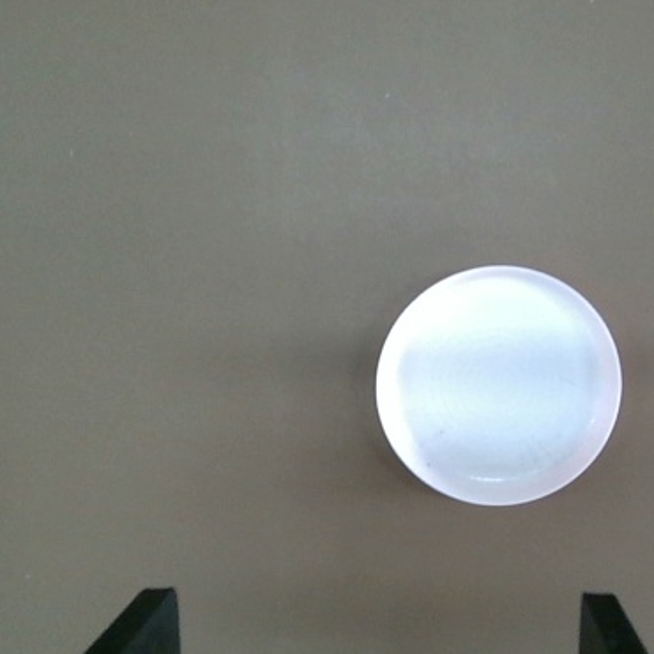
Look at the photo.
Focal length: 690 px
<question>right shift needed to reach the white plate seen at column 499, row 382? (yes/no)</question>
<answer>yes</answer>
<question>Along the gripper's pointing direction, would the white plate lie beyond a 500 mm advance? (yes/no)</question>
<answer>no</answer>
